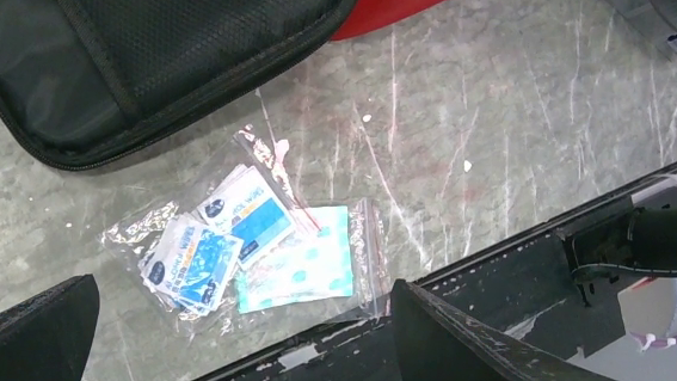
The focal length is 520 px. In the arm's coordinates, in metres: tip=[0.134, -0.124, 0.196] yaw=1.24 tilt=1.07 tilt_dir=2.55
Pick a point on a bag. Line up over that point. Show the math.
Bag: pixel (115, 34)
Where the gripper would land: (125, 290)
Gap right in the image ≈ -0.021 m
Gap up in the image ≈ 0.139 m
Image right, in the arm's axes = (cos(yaw), sin(yaw)) = (cos(1.24), sin(1.24)) = (0.325, 0.946)
Image up, in the arm's axes = (-sin(yaw), cos(yaw)) = (-0.946, 0.325)
Move = gap right × image right + gap up × image up = -0.021 × (0.325, 0.946) + 0.139 × (-0.946, 0.325) = (-0.138, 0.025) m
Target = tip + move = (0.134, -0.124) + (-0.138, 0.025) = (-0.004, -0.099) m
Length of the move = √((-0.138)² + 0.025²) = 0.140 m
Lined up before the move (within 0.02 m)? 0.140 ≥ 0.02, so no
